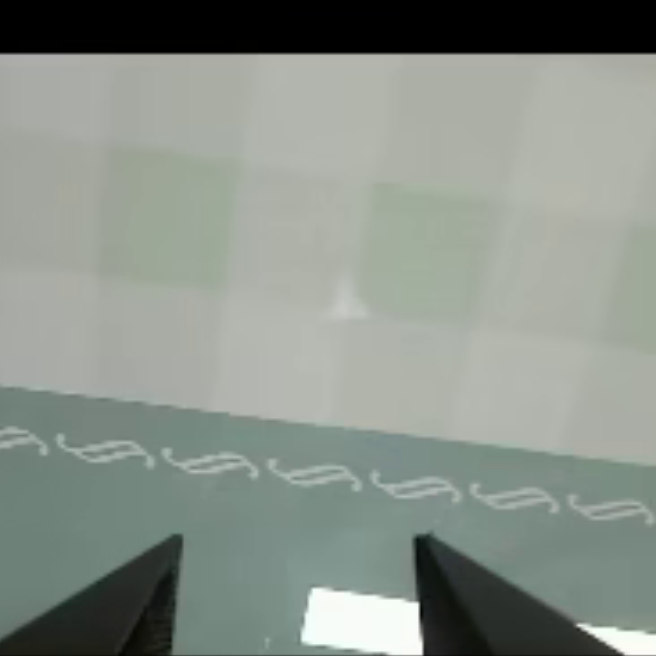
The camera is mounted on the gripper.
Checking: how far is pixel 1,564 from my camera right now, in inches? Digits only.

11.1

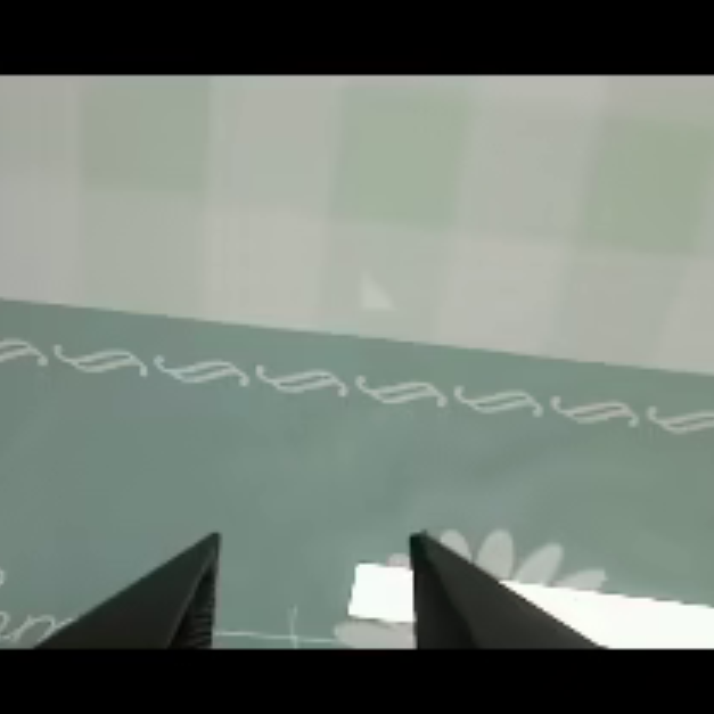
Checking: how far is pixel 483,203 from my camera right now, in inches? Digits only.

10.5

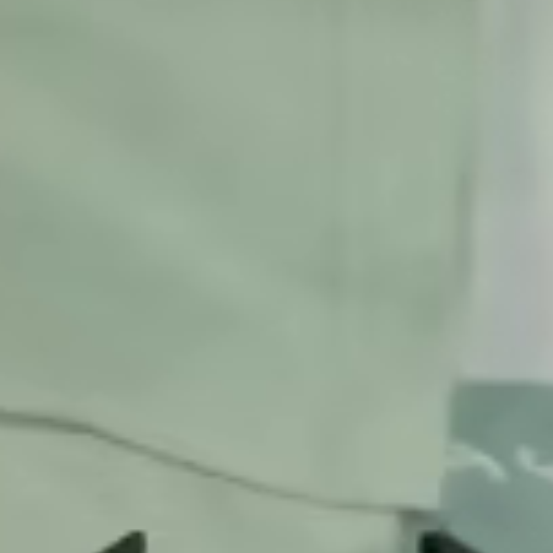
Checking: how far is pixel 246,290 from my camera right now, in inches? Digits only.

9.9

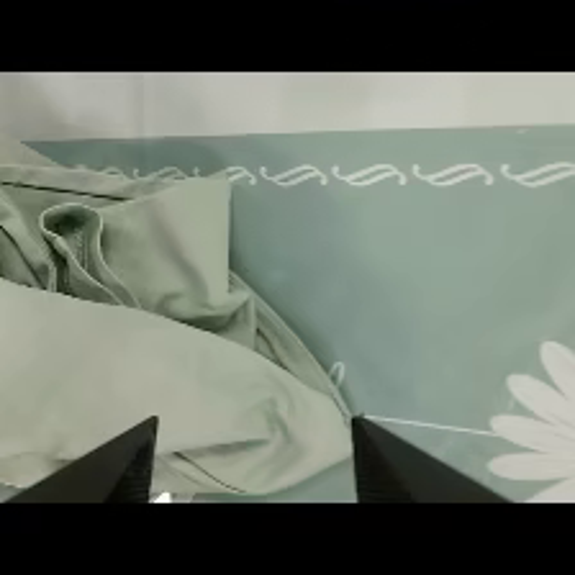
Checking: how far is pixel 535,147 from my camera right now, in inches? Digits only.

9.3

